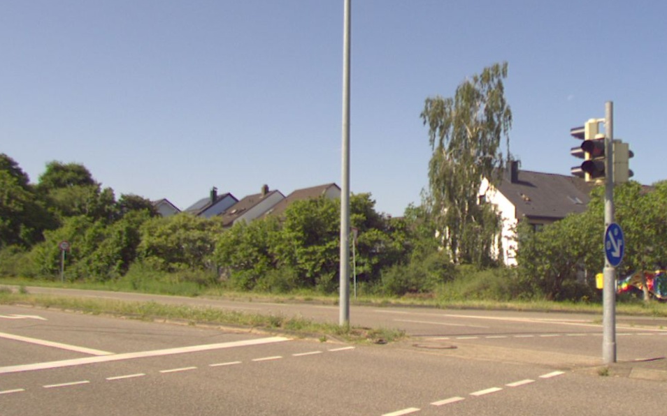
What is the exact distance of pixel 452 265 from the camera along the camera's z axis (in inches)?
1338

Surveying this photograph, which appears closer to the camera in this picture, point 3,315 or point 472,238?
point 3,315

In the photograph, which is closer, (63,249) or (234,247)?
(234,247)

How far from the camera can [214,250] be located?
4558cm

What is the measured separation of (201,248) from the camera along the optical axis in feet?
145

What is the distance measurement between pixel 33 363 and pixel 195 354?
7.01 feet

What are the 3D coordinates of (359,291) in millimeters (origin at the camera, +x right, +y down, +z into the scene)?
(1257, 3838, 32748)

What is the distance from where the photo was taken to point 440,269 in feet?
110

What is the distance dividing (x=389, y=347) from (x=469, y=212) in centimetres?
2936

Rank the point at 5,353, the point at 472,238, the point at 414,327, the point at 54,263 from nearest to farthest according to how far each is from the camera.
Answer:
1. the point at 5,353
2. the point at 414,327
3. the point at 472,238
4. the point at 54,263

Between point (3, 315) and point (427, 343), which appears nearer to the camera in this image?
point (427, 343)

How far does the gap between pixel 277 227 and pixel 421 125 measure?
10116mm

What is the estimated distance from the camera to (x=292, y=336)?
12.3 m

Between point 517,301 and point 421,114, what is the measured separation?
48.7ft

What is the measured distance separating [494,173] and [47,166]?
59643mm

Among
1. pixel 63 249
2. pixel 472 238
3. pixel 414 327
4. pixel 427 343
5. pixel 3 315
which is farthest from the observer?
pixel 63 249

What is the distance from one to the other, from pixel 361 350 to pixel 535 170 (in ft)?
28.1

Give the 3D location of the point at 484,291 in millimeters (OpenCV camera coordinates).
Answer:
(6679, 3583, 30197)

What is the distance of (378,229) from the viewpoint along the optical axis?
36.5 m

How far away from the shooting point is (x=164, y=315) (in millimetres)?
16180

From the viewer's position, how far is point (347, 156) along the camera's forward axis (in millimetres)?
12958

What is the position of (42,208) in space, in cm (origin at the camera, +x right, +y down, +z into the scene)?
(-2931, 16, 7415)

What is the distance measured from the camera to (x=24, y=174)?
75798 millimetres
